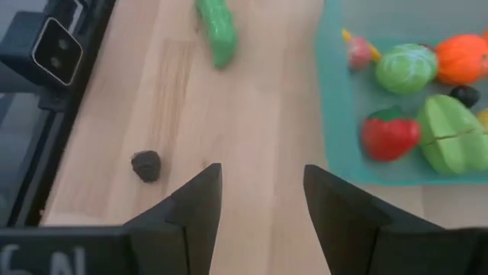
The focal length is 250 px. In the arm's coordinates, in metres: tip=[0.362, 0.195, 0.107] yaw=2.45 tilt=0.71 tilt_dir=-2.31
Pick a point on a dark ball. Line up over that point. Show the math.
Dark ball: pixel (465, 94)
Going straight down, the gripper lands at: (249, 201)
Gap right in the picture ≈ 0.218 m
Gap up in the picture ≈ 0.105 m
Picture right, in the arm's axes = (cos(yaw), sin(yaw)) = (cos(2.45), sin(2.45)) = (-0.770, 0.638)
Picture up, in the arm's axes = (-sin(yaw), cos(yaw)) = (-0.638, -0.770)
Move = gap right × picture right + gap up × picture up = 0.218 × (-0.770, 0.638) + 0.105 × (-0.638, -0.770) = (-0.235, 0.058) m
Target = tip + move = (0.362, 0.195) + (-0.235, 0.058) = (0.127, 0.253) m
Distance to move = √((-0.235)² + 0.058²) = 0.242 m
Lined up before the move (within 0.02 m)? 0.242 ≥ 0.02, so no
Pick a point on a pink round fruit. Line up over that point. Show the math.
Pink round fruit: pixel (360, 56)
Going straight down, the gripper lands at: (249, 201)
Gap right in the picture ≈ 0.110 m
Gap up in the picture ≈ 0.139 m
Picture right, in the arm's axes = (cos(yaw), sin(yaw)) = (cos(2.45), sin(2.45)) = (-0.770, 0.638)
Picture up, in the arm's axes = (-sin(yaw), cos(yaw)) = (-0.638, -0.770)
Move = gap right × picture right + gap up × picture up = 0.110 × (-0.770, 0.638) + 0.139 × (-0.638, -0.770) = (-0.173, -0.037) m
Target = tip + move = (0.362, 0.195) + (-0.173, -0.037) = (0.189, 0.158) m
Distance to move = √((-0.173)² + (-0.037)²) = 0.177 m
Lined up before the move (within 0.02 m)? 0.177 ≥ 0.02, so no
